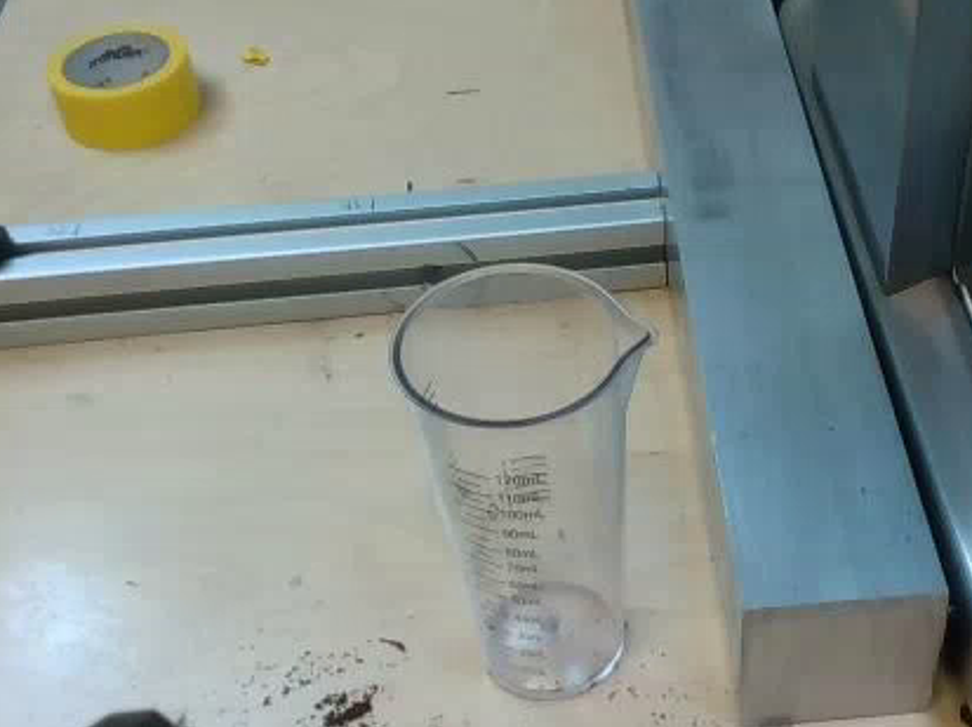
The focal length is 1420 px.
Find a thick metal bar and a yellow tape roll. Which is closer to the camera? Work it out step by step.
Thick metal bar: pixel (827, 549), depth ≈ 35.8 cm
Yellow tape roll: pixel (125, 95), depth ≈ 55.3 cm
Comparison: 35.8 < 55.3
Answer: thick metal bar
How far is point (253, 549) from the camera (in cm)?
42.5
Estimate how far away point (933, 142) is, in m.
0.388
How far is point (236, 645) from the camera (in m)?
0.401
